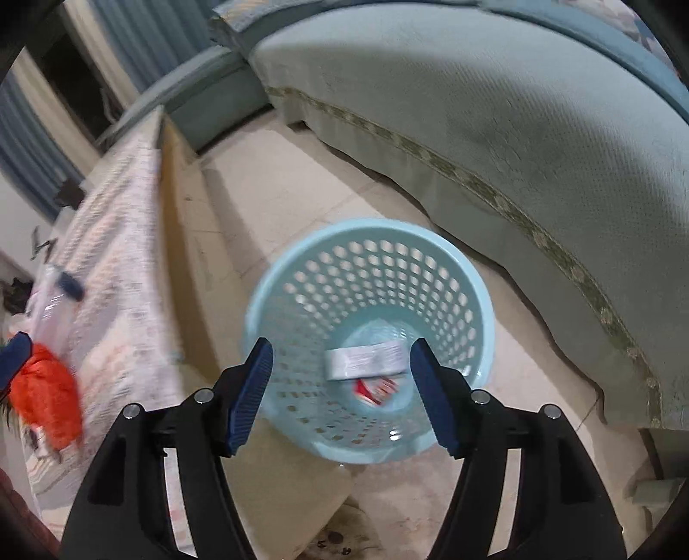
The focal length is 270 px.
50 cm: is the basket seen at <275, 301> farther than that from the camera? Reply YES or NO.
NO
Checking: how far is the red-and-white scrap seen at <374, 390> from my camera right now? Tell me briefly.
Its depth is about 39.4 cm.
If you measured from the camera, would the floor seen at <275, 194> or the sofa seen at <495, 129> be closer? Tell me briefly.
Looks like the sofa.
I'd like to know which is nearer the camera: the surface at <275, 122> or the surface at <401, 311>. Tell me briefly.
The nearer one is the surface at <401, 311>.
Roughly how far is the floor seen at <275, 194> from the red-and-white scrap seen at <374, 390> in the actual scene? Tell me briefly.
It comes to 65.0 cm.
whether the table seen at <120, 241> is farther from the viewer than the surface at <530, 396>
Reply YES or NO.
NO
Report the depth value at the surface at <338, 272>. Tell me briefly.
Estimated at 38.2 cm.
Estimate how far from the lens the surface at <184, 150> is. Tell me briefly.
It's roughly 80.3 cm from the lens.
